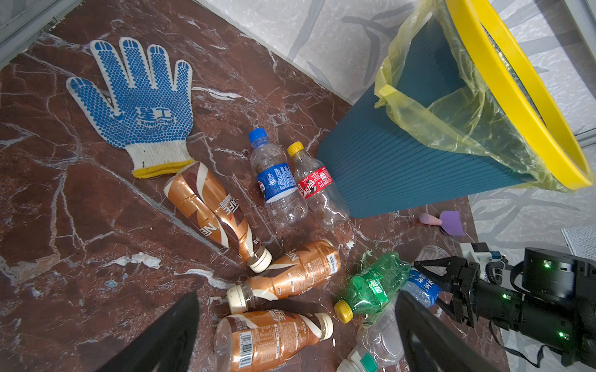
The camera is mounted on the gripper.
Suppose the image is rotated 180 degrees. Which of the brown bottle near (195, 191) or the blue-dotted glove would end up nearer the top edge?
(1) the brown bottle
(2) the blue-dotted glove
1

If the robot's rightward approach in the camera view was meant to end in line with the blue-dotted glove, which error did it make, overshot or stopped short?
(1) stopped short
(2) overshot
2

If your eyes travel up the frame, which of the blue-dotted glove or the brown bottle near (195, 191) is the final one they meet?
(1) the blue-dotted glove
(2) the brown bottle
1

